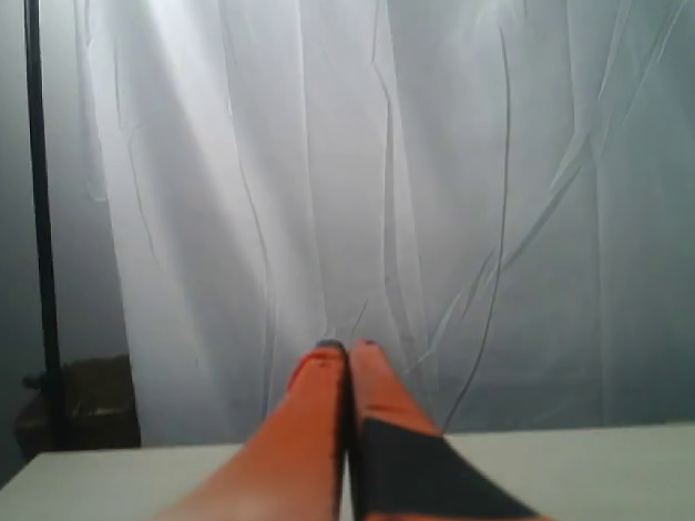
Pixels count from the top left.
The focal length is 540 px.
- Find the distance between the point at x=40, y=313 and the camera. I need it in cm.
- about 89.4cm
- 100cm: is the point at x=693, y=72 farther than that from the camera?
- no
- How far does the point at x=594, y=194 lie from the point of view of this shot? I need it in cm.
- about 78.3cm
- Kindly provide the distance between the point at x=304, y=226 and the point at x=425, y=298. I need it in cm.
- about 21.0cm
